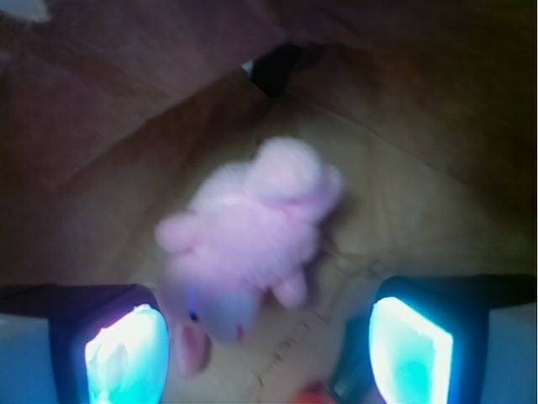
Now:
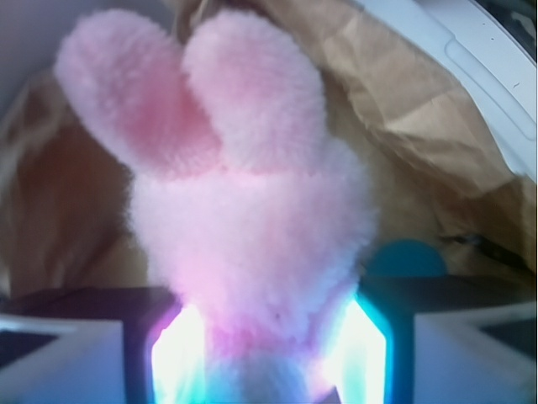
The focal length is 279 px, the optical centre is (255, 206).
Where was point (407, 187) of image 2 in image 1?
[509, 217]
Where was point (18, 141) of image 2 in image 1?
out of view
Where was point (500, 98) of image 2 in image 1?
out of view
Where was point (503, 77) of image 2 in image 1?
out of view
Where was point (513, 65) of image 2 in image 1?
out of view
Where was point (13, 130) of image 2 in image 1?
out of view
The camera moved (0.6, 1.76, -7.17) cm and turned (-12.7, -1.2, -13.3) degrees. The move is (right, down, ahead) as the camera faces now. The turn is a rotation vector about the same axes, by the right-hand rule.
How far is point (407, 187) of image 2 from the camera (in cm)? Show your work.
Match in image 1: (509, 217)
Lens distortion: too large to triangulate
Depth ≈ 17.2 cm
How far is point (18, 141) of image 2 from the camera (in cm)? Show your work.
Match in image 1: out of view, so can't triangulate
Depth ≈ 11.4 cm
